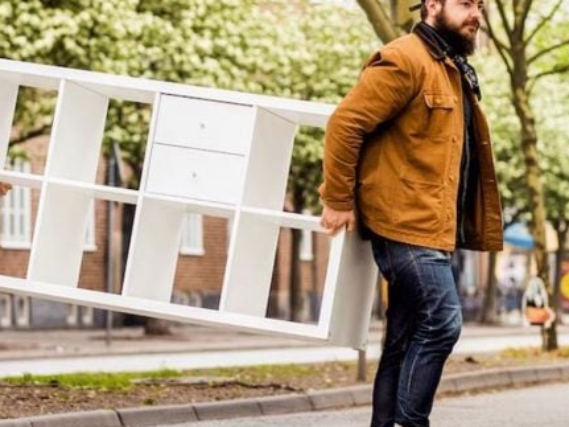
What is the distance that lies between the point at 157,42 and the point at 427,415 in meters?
24.0

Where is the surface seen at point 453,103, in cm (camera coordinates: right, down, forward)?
(67, -44, 755)

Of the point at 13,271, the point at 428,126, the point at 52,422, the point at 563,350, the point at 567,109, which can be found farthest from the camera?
the point at 567,109

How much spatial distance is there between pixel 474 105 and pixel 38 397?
6.14 metres

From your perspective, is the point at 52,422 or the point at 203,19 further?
the point at 203,19

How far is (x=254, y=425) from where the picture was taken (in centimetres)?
1279

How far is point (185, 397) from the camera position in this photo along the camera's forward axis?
1399 cm

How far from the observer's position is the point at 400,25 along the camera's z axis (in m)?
19.1

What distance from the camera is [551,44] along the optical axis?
30119mm

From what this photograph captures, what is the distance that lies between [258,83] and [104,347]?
7329 mm

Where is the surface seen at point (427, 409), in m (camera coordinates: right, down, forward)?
(0.57, 0.79, 7.63)

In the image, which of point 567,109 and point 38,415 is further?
point 567,109

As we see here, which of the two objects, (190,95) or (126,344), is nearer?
(190,95)

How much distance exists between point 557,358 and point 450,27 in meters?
15.1

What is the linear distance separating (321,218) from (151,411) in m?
5.35

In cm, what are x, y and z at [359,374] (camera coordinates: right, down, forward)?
(66, 141, 1660)

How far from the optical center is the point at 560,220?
167ft

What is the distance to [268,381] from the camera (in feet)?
52.7

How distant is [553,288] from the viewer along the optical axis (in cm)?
5249

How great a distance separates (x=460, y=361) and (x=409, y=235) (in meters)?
13.3

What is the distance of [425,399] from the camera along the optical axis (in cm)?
761

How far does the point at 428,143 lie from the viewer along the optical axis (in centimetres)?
749

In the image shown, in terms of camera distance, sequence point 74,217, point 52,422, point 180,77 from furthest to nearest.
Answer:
point 180,77, point 52,422, point 74,217
